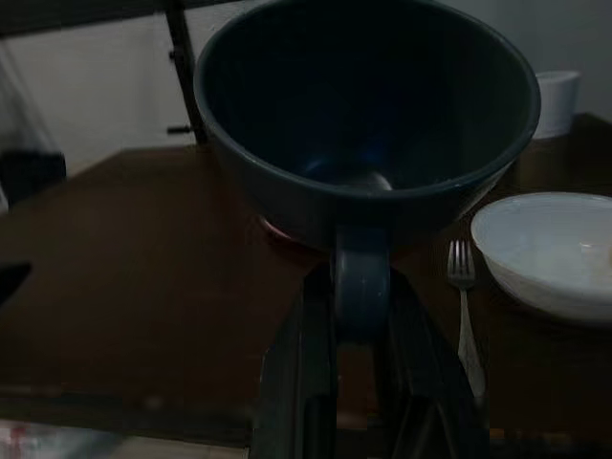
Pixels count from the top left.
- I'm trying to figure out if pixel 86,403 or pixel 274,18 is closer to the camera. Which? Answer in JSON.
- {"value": "pixel 274,18"}
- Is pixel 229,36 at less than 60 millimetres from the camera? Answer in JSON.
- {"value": false}
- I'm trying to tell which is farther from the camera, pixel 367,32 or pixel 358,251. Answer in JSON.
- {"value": "pixel 367,32"}
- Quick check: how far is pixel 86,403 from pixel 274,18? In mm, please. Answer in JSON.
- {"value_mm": 297}
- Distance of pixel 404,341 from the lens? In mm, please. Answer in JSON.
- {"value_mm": 75}
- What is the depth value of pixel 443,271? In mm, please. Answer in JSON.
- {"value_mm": 353}
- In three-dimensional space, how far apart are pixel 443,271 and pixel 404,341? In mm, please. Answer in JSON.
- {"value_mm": 298}
